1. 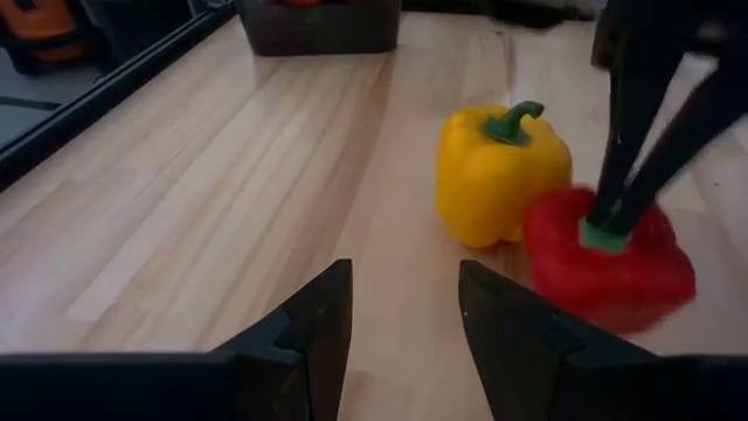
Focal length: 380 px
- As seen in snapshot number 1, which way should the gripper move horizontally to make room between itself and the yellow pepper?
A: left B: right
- A: left
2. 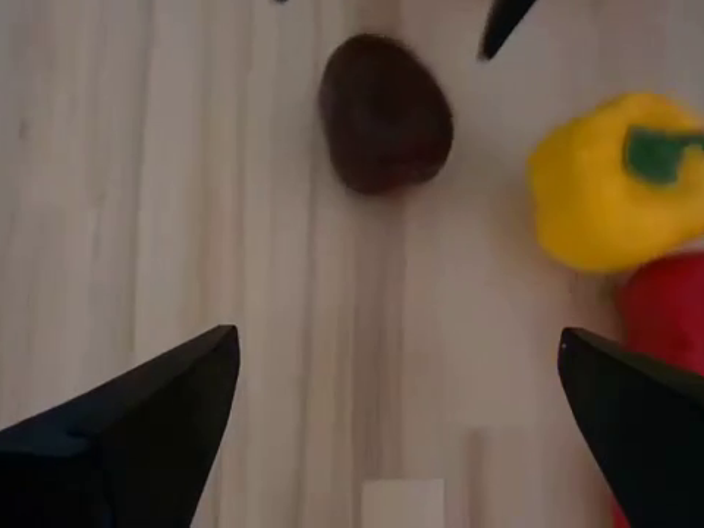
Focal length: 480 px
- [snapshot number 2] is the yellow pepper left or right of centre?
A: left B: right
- B: right
